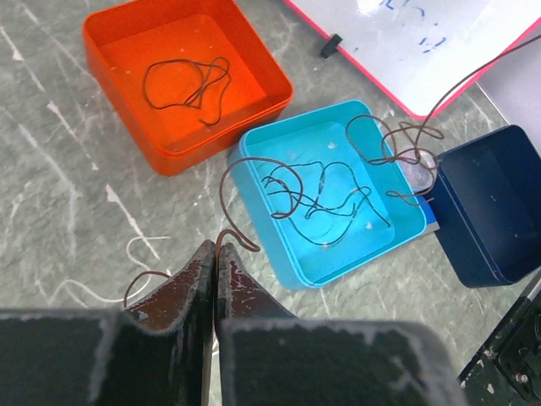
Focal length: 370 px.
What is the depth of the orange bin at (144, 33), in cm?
44.9
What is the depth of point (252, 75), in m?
0.486
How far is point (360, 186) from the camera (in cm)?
48.6
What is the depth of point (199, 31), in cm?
48.3
